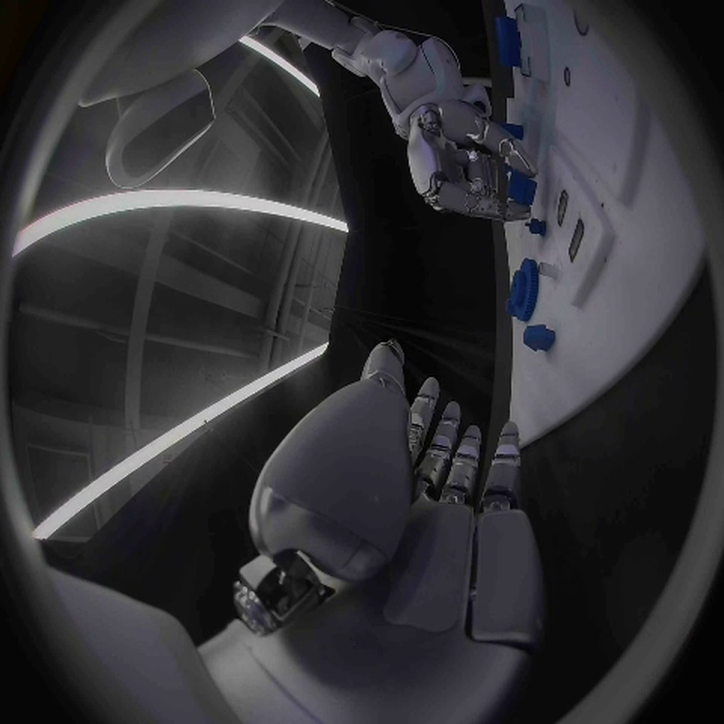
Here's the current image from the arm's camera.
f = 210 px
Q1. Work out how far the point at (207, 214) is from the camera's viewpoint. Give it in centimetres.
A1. The point at (207, 214) sits about 146.6 centimetres away.

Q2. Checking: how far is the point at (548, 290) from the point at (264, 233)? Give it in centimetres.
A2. About 267.7 centimetres, straight-line.

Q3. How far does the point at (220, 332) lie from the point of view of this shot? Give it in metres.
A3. Its depth is about 1.904 metres.

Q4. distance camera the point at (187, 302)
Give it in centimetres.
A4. 152.3 centimetres from the camera.

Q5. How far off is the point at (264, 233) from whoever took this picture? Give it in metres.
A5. The camera is 2.104 metres from the point at (264, 233).

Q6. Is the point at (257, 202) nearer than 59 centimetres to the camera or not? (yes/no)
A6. no

